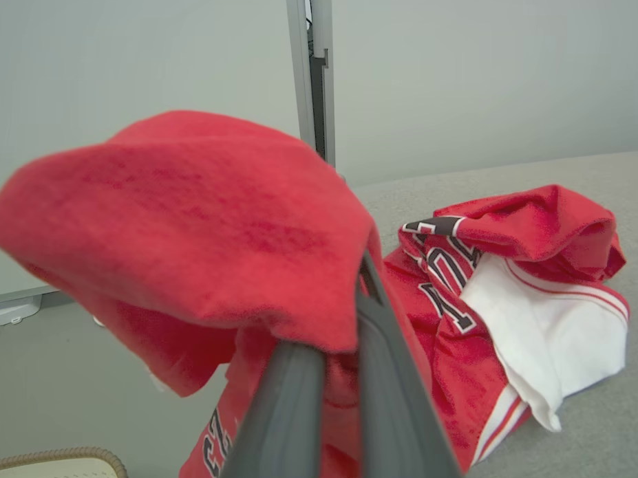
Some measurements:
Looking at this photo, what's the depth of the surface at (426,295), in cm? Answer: 26.4 cm.
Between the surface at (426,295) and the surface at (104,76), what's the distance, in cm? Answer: 62.7 cm.
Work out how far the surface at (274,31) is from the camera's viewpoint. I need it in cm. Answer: 58.2 cm.
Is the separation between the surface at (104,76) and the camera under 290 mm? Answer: Nope.
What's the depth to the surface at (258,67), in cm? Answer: 61.1 cm.
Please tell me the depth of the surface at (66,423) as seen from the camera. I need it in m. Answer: 0.610 m.
